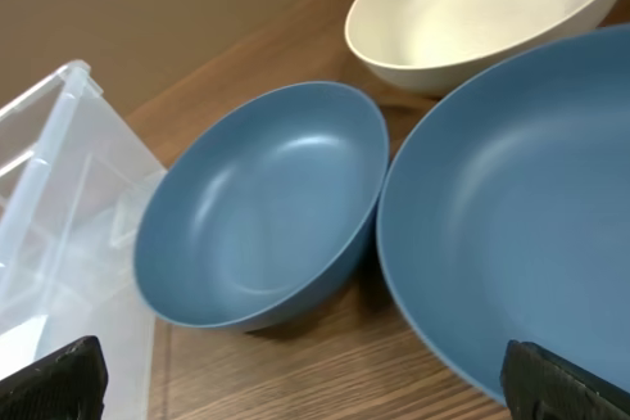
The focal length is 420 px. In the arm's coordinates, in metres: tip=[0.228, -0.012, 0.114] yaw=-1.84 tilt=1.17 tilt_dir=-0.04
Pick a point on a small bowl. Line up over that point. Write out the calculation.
Small bowl: at (436, 26)
Going straight down, the gripper lands: below the picture
Offset right in the picture ≈ 0.053 m
Offset up in the picture ≈ 0.327 m
Picture right, in the arm's axes = (cos(yaw), sin(yaw)) = (cos(-1.84), sin(-1.84)) = (-0.266, -0.964)
Picture up, in the arm's axes = (-sin(yaw), cos(yaw)) = (0.964, -0.266)
Move = offset right × picture right + offset up × picture up = 0.053 × (-0.266, -0.964) + 0.327 × (0.964, -0.266) = (0.301, -0.138) m
New position = tip + move = (0.228, -0.012) + (0.301, -0.138) = (0.529, -0.150) m
Length of the move = √(0.301² + (-0.138)²) = 0.331 m
Already lined up (within 0.02 m)? 0.331 ≥ 0.02, so no
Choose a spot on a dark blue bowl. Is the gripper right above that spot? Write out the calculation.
Dark blue bowl: at (553, 211)
Going straight down, the gripper lands: below the picture
Offset right in the picture ≈ 0.078 m
Offset up in the picture ≈ 0.108 m
Picture right, in the arm's axes = (cos(yaw), sin(yaw)) = (cos(-1.84), sin(-1.84)) = (-0.266, -0.964)
Picture up, in the arm's axes = (-sin(yaw), cos(yaw)) = (0.964, -0.266)
Move = offset right × picture right + offset up × picture up = 0.078 × (-0.266, -0.964) + 0.108 × (0.964, -0.266) = (0.083, -0.104) m
New position = tip + move = (0.228, -0.012) + (0.083, -0.104) = (0.311, -0.116) m
Length of the move = √(0.083² + (-0.104)²) = 0.133 m
Lined up (within 0.02 m)? 0.133 ≥ 0.02, so no
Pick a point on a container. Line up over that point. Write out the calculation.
Container: at (28, 198)
Going straight down, the gripper lands: below the picture
Offset right in the picture ≈ -0.185 m
Offset up in the picture ≈ 0.118 m
Picture right, in the arm's axes = (cos(yaw), sin(yaw)) = (cos(-1.84), sin(-1.84)) = (-0.266, -0.964)
Picture up, in the arm's axes = (-sin(yaw), cos(yaw)) = (0.964, -0.266)
Move = offset right × picture right + offset up × picture up = -0.185 × (-0.266, -0.964) + 0.118 × (0.964, -0.266) = (0.163, 0.147) m
New position = tip + move = (0.228, -0.012) + (0.163, 0.147) = (0.391, 0.135) m
Length of the move = √(0.163² + 0.147²) = 0.219 m
Already lined up (within 0.02 m)? 0.219 ≥ 0.02, so no
